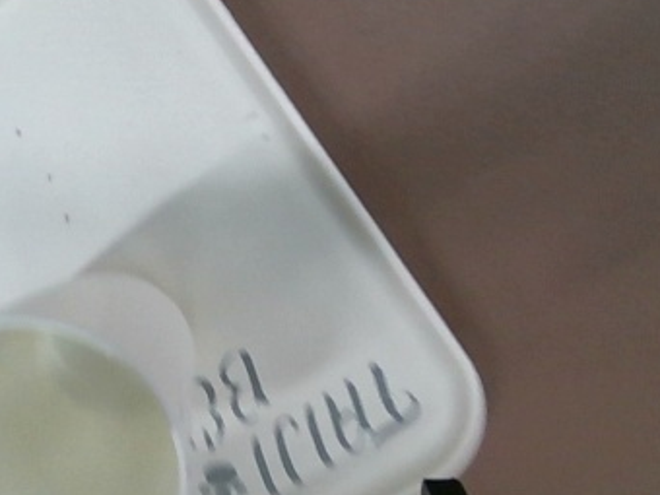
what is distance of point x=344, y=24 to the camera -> Around 23.5 centimeters.
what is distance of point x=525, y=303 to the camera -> Around 25.7 centimeters.
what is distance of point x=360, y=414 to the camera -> Around 26.2 centimeters.
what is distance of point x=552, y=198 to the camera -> Around 24.9 centimeters.
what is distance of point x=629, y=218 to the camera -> Around 25.1 centimeters.
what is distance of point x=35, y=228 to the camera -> Around 24.7 centimeters.
